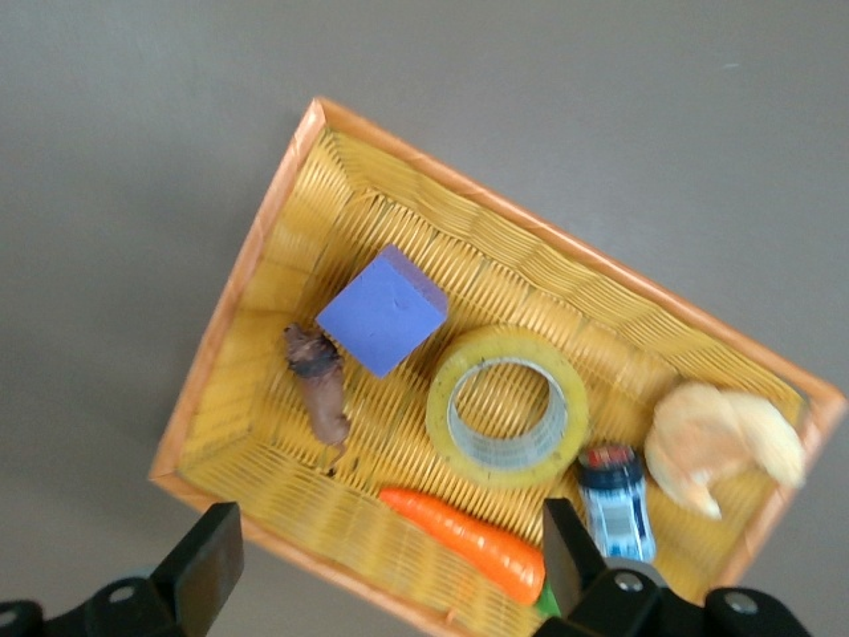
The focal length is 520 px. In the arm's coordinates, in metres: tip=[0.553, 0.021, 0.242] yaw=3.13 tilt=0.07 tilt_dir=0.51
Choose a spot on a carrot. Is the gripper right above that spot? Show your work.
Carrot: at (466, 542)
Going straight down, the gripper lands at: (428, 352)
Error right in the picture ≈ 0.029 m
Error up in the picture ≈ -0.145 m
Picture right, in the arm's axes = (cos(yaw), sin(yaw)) = (cos(3.13), sin(3.13)) = (-1.000, 0.012)
Picture up, in the arm's axes = (-sin(yaw), cos(yaw)) = (-0.012, -1.000)
Move = error right × picture right + error up × picture up = 0.029 × (-1.000, 0.012) + (-0.145) × (-0.012, -1.000) = (-0.027, 0.145) m
Target = tip + move = (0.553, 0.021) + (-0.027, 0.145) = (0.526, 0.166) m
Length of the move = √((-0.027)² + 0.145²) = 0.147 m
Lined up (within 0.02 m)? 0.147 ≥ 0.02, so no
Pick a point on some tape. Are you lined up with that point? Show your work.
Tape: at (510, 405)
Going straight down, the gripper lands at: (428, 352)
Error right in the picture ≈ 0.063 m
Error up in the picture ≈ -0.042 m
Picture right, in the arm's axes = (cos(yaw), sin(yaw)) = (cos(3.13), sin(3.13)) = (-1.000, 0.012)
Picture up, in the arm's axes = (-sin(yaw), cos(yaw)) = (-0.012, -1.000)
Move = error right × picture right + error up × picture up = 0.063 × (-1.000, 0.012) + (-0.042) × (-0.012, -1.000) = (-0.062, 0.043) m
Target = tip + move = (0.553, 0.021) + (-0.062, 0.043) = (0.491, 0.064) m
Length of the move = √((-0.062)² + 0.043²) = 0.075 m
Lined up (within 0.02 m)? 0.075 ≥ 0.02, so no
